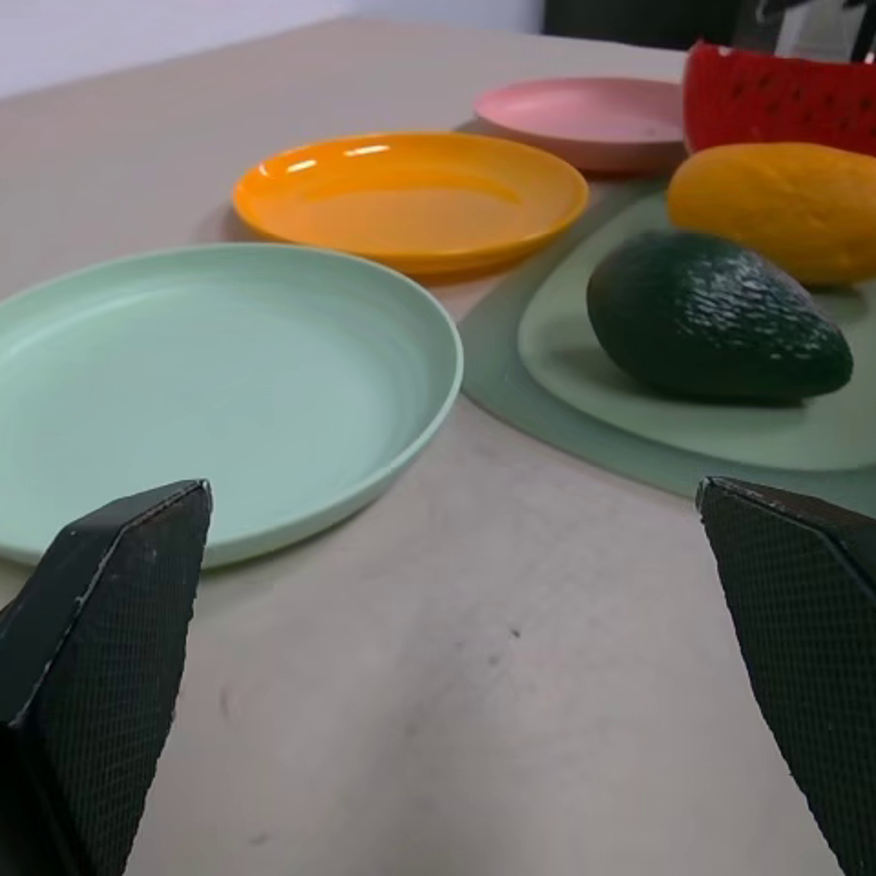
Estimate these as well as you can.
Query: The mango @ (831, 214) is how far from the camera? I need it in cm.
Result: About 28.3 cm.
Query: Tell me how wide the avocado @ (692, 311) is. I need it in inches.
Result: About 2.1 in.
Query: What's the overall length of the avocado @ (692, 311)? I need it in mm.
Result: About 82 mm.
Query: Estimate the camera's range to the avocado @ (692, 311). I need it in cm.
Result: About 22.9 cm.
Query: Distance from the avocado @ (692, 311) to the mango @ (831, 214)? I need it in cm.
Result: About 10.8 cm.
